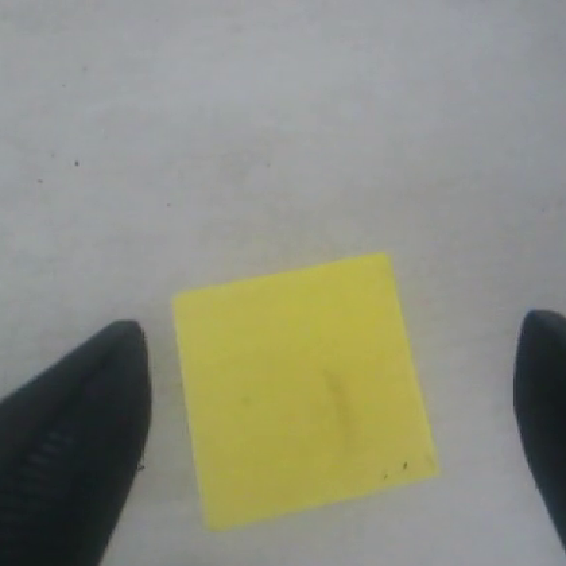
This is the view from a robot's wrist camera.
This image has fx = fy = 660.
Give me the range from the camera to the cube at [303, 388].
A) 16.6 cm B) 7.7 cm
A
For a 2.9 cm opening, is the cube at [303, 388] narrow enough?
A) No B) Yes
A
